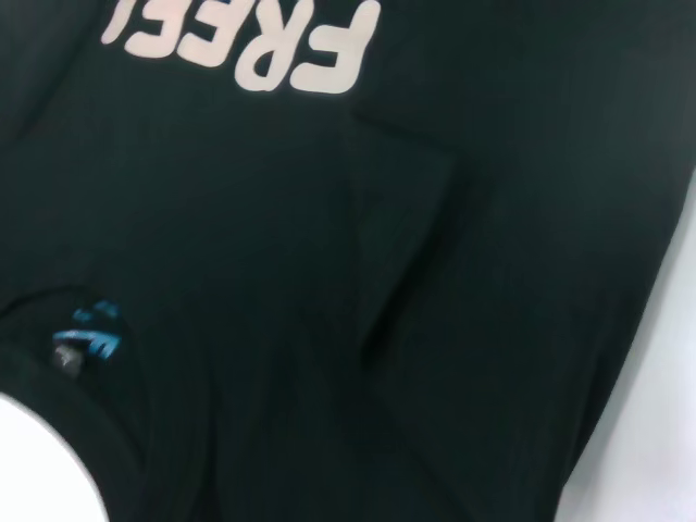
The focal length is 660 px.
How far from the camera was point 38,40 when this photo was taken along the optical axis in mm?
404

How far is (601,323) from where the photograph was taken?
0.709ft

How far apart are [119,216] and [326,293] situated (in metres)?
0.129

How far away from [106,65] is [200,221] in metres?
0.131

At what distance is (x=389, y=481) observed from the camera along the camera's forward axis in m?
0.230

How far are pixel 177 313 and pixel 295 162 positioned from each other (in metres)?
0.085

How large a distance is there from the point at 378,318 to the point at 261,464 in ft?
0.236

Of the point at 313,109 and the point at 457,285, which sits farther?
the point at 313,109

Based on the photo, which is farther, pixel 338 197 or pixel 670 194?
pixel 338 197

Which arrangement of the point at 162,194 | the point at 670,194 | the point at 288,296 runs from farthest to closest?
the point at 162,194 → the point at 288,296 → the point at 670,194

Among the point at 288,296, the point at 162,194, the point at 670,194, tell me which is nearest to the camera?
the point at 670,194

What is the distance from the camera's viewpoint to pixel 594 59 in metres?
0.246

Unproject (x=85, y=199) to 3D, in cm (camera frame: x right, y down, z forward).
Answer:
(-13.9, -3.3, 34.4)

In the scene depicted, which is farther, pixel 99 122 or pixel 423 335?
pixel 99 122

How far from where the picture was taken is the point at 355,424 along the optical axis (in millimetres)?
241

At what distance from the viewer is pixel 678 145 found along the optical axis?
0.732ft

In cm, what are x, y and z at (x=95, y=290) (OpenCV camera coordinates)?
(-12.5, 1.4, 32.0)

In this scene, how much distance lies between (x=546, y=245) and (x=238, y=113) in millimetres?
163

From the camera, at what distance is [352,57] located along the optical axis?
0.973 ft

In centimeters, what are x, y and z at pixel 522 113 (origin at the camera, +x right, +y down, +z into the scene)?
(6.4, -5.7, 25.2)

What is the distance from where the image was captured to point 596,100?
0.240 m

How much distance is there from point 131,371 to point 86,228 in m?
0.086

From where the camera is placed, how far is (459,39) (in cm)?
27.5
